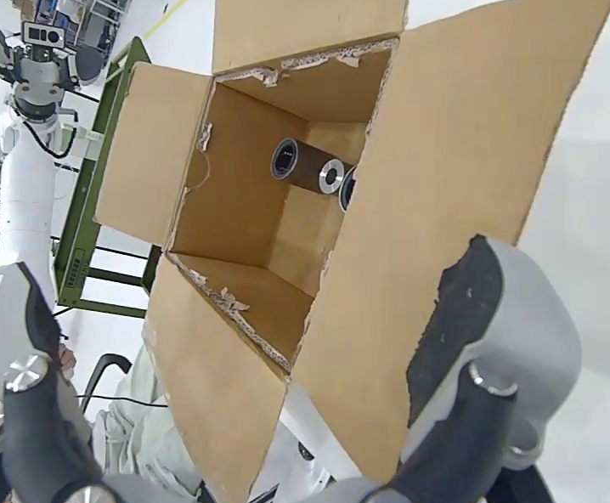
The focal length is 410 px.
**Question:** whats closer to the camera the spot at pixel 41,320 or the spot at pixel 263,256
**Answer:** the spot at pixel 41,320

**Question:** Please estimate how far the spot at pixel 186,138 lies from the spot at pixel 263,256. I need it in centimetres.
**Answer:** about 20 centimeters

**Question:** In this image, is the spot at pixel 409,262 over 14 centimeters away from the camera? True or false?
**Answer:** true

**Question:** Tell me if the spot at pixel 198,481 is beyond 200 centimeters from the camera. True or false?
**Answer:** false

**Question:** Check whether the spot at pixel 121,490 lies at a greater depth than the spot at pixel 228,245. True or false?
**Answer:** false

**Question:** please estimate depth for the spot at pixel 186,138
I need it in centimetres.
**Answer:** about 49 centimeters

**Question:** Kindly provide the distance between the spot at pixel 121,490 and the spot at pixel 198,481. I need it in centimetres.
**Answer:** about 88 centimeters

